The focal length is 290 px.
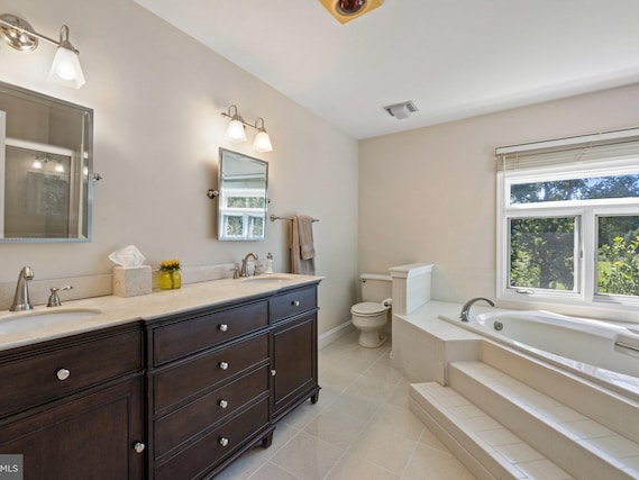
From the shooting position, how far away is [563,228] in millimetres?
2740

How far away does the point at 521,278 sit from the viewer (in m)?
2.91

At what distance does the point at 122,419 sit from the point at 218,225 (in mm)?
1167

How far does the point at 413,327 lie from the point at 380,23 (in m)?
2.18

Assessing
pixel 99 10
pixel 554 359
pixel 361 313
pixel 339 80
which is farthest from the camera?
pixel 361 313

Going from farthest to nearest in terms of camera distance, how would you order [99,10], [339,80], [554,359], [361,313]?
[361,313] → [339,80] → [554,359] → [99,10]

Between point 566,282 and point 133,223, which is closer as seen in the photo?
point 133,223

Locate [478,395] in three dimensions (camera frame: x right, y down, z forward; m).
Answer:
(0.96, 0.94, 1.82)

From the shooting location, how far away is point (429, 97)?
2617mm

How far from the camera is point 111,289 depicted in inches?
54.0

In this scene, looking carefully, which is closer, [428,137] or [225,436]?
[225,436]

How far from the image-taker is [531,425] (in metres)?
1.48

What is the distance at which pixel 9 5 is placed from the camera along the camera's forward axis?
1.08 m

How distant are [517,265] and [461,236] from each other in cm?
56

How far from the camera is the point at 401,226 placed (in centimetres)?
343

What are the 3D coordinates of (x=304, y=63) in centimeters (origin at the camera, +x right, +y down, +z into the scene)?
(-11, -126, 207)

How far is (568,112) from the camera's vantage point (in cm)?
265

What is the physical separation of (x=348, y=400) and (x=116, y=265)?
1.76m

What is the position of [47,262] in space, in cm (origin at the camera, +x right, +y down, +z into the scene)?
(-117, 10, 119)

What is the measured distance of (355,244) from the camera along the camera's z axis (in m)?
3.71

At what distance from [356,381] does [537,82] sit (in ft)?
9.22

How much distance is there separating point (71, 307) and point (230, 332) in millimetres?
652

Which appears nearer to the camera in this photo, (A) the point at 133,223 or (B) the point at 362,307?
(A) the point at 133,223
